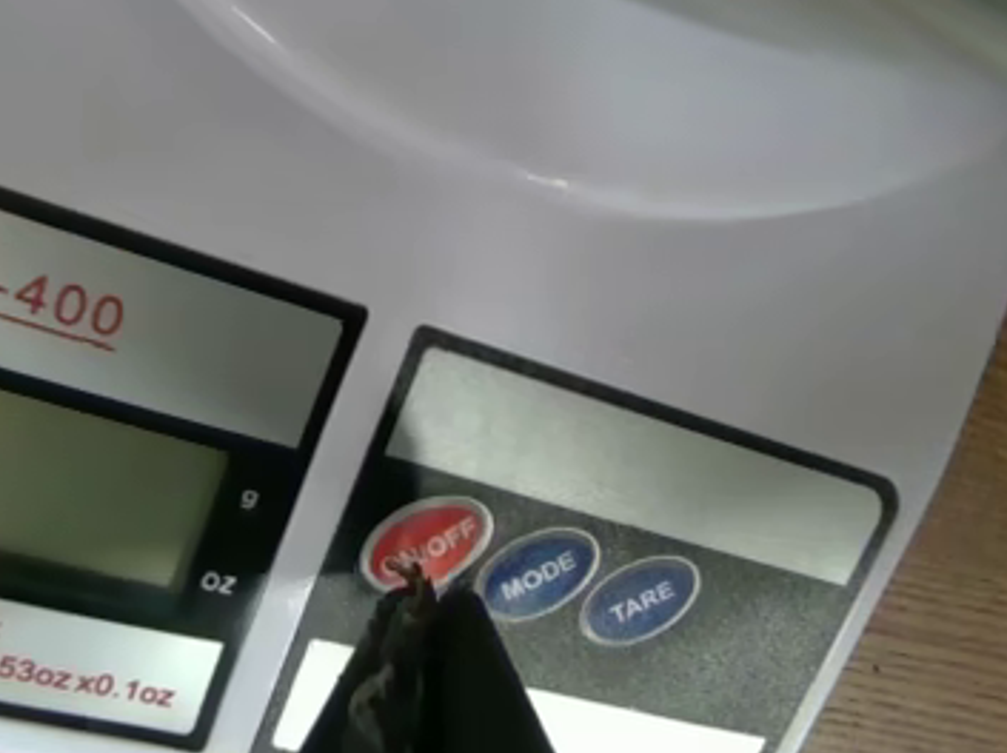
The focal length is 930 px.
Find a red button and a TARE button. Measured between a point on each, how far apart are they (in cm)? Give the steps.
Red button: at (437, 534), depth ≈ 10.6 cm
TARE button: at (640, 597), depth ≈ 11.4 cm
Difference across the image ≈ 2.7 cm
Depth difference = 11.4 − 10.6 = 0.8 cm
Straight-line distance = √(difference across the image² + depth difference²) = √(2.7² + 0.8²) = 2.8 cm
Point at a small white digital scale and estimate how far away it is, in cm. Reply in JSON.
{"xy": [44, 352], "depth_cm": 9.2}
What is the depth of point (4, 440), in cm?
9.3
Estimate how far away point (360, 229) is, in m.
0.095
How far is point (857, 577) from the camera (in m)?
0.120
